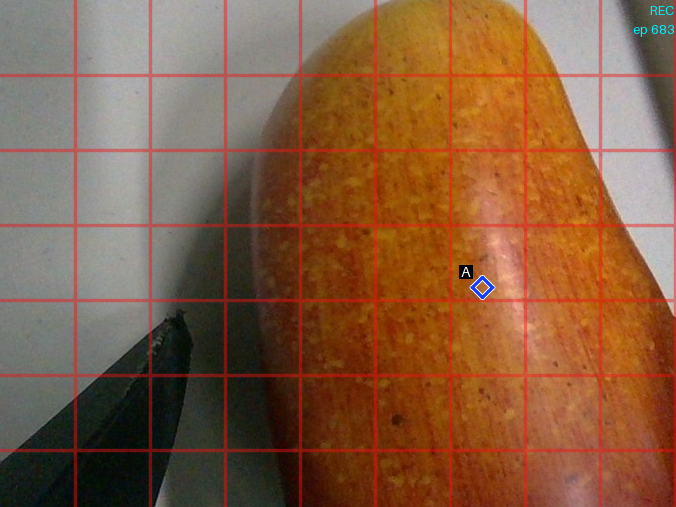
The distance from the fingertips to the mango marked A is 4.2 cm.
